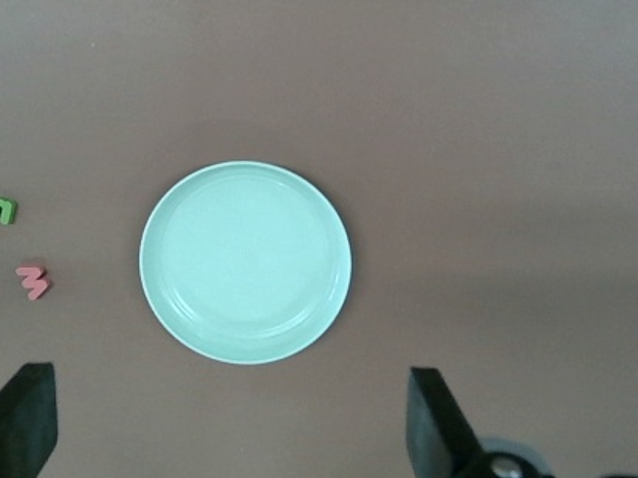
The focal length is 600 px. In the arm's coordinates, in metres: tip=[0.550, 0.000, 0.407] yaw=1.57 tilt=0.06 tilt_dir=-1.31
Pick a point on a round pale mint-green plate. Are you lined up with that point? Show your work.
Round pale mint-green plate: pixel (246, 252)
Spot straight below the gripper: (284, 173)
Error right in the image ≈ -0.037 m
Error up in the image ≈ -0.080 m
Image right, in the arm's axes = (cos(yaw), sin(yaw)) = (cos(1.57), sin(1.57)) = (0.001, 1.000)
Image up, in the arm's axes = (-sin(yaw), cos(yaw)) = (-1.000, 0.001)
Move = error right * image right + error up * image up = -0.037 * (0.001, 1.000) + (-0.080) * (-1.000, 0.001) = (0.080, -0.037) m
New position = tip + move = (0.550, 0.000) + (0.080, -0.037) = (0.630, -0.037) m
Distance to move = sqrt(0.080^2 + (-0.037)^2) = 0.088 m
Lined up (within 0.02 m)? 0.088 >= 0.02, so no
